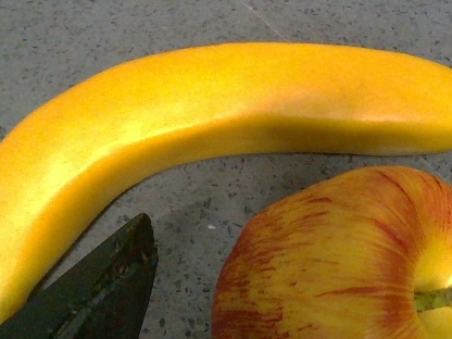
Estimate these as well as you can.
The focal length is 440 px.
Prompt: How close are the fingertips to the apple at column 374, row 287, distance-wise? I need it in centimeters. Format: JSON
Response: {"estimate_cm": 2.6}

